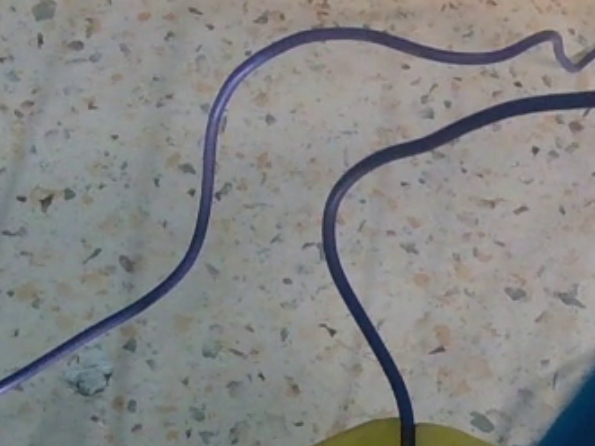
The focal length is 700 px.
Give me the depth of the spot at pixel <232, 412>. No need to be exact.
Roughly 13 centimeters.
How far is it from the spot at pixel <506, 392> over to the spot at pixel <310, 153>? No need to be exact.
Roughly 6 centimeters.
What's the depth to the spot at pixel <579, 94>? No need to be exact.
Roughly 15 centimeters.
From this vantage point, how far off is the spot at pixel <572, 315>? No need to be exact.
Roughly 14 centimeters.
